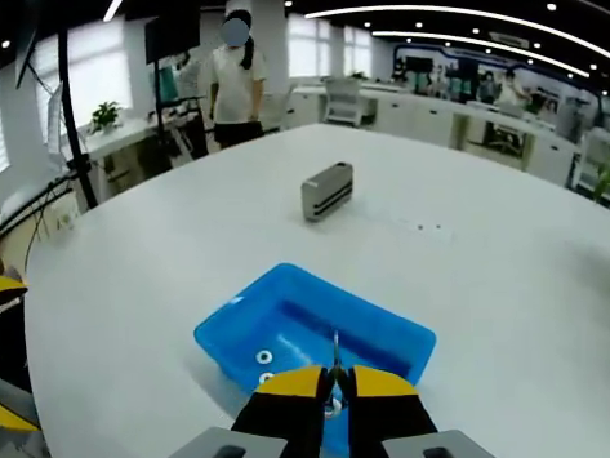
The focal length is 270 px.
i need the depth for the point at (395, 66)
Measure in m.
Around 5.177 m.
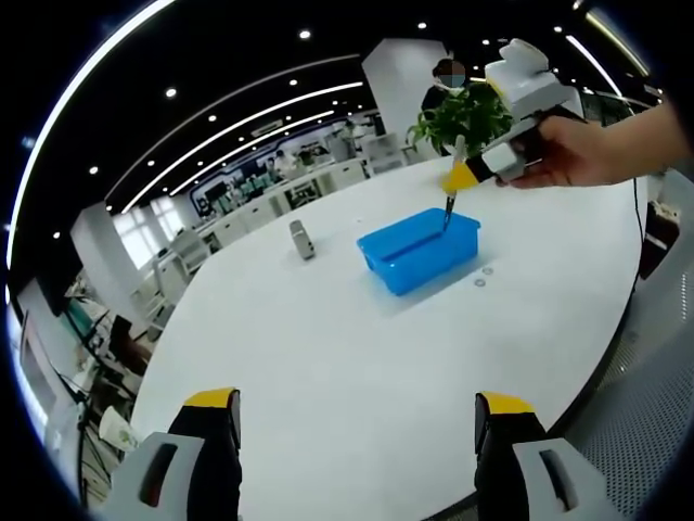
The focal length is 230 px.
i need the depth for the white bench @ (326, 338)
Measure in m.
Around 0.291 m.
